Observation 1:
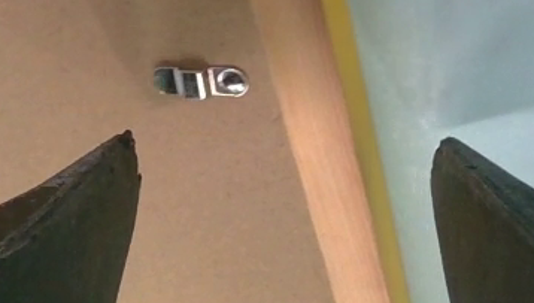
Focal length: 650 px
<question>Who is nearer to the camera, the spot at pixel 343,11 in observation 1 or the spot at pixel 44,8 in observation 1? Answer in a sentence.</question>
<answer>Out of the spot at pixel 343,11 in observation 1 and the spot at pixel 44,8 in observation 1, closest to the camera is the spot at pixel 343,11 in observation 1.</answer>
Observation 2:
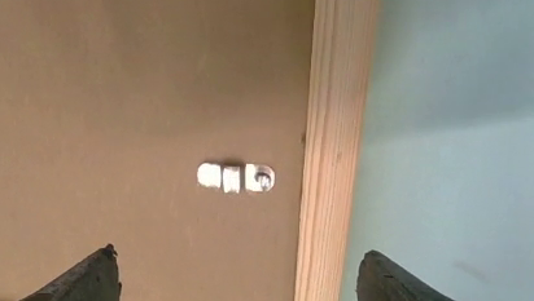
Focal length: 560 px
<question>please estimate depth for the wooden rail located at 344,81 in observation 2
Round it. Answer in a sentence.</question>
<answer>Measured from the camera, the wooden rail located at 344,81 in observation 2 is 0.17 meters away.</answer>
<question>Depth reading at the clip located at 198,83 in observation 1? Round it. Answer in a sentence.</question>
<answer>Looking through the camera, the clip located at 198,83 in observation 1 is about 0.17 meters away.</answer>
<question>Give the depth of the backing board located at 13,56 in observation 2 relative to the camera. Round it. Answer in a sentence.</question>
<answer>The backing board located at 13,56 in observation 2 is at a depth of 0.18 meters.</answer>
